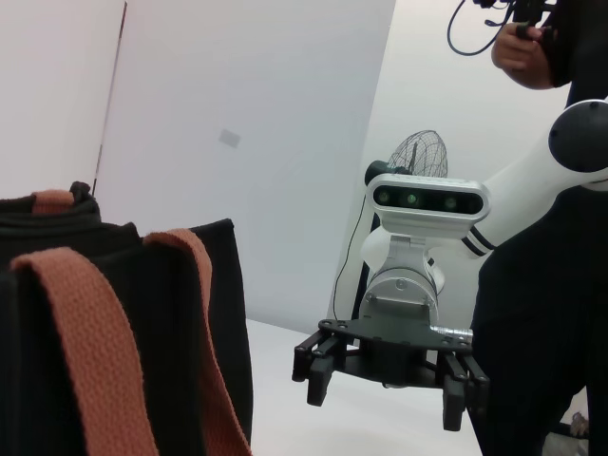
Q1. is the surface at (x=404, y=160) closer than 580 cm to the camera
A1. yes

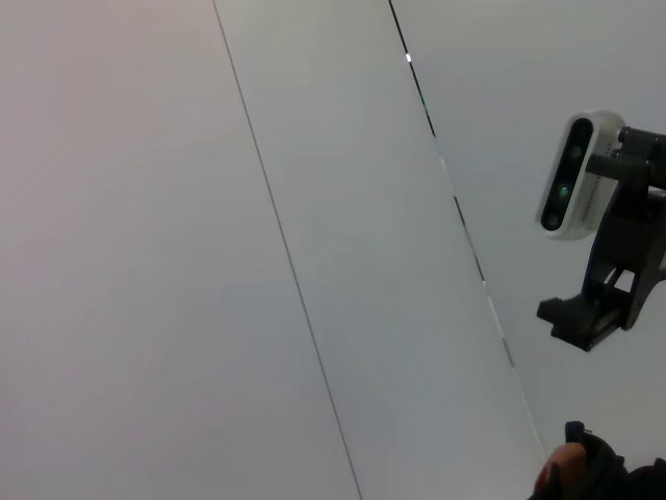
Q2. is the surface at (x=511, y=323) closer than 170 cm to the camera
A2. yes

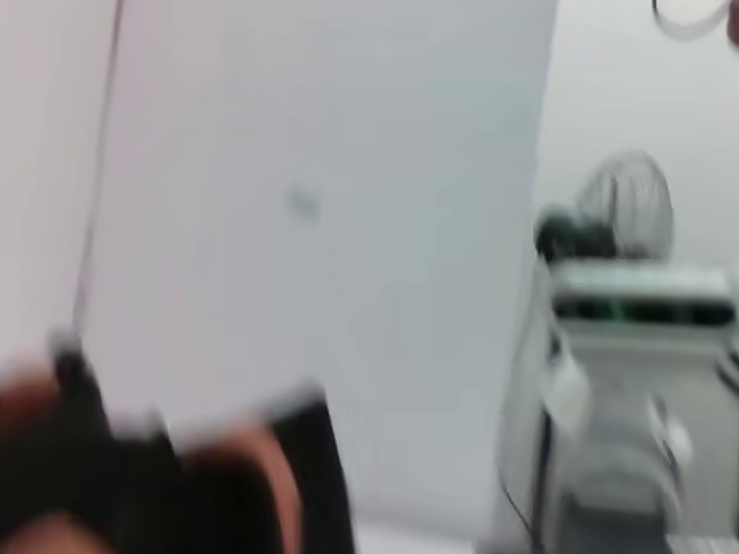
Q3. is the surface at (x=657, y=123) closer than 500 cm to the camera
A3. yes

